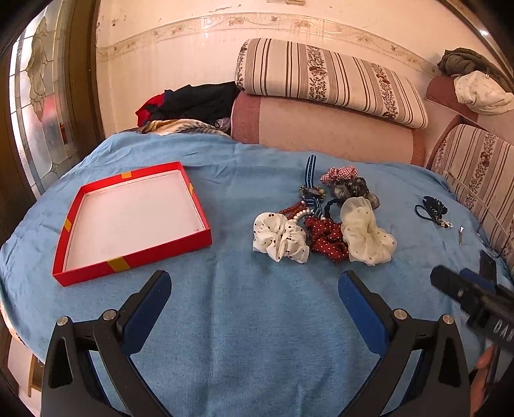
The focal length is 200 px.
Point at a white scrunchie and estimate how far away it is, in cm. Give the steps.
Pixel: (279, 238)
Edge pixels: (254, 235), (305, 239)
Span in the image = sqrt((305 - 254)^2 + (239 - 235)^2) = 51 px
True span ≈ 6.6 cm
Depth = focal length * true span / span in the image = 200 * 6.6 / 51 = 25.9 cm
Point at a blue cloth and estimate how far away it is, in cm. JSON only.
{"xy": [250, 335], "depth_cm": 18.1}
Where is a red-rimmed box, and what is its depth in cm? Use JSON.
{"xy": [132, 219], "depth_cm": 29.6}
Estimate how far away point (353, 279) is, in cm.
9.1
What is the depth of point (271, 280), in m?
0.242
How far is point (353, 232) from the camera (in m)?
0.247
